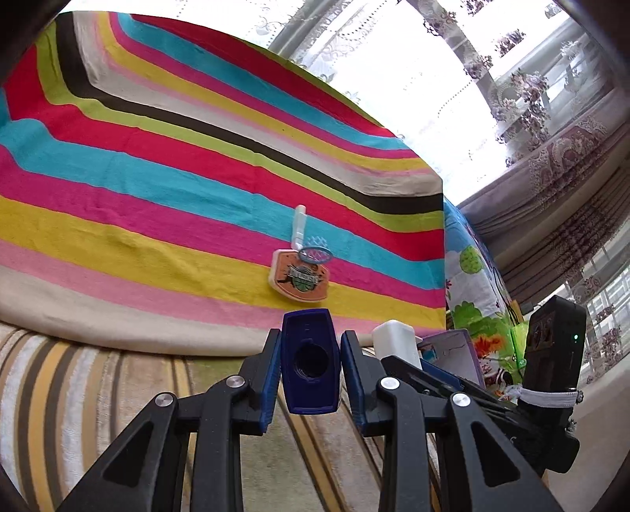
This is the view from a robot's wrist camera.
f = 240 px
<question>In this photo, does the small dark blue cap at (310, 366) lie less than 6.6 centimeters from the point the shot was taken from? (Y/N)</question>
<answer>N</answer>
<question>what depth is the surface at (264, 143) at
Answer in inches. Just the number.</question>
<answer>15.1</answer>
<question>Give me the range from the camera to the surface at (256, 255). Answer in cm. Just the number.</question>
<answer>24.1</answer>
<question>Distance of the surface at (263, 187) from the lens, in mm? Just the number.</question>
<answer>308</answer>
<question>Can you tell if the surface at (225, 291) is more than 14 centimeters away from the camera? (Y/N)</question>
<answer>Y</answer>
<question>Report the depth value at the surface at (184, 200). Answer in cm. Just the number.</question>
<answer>21.9</answer>
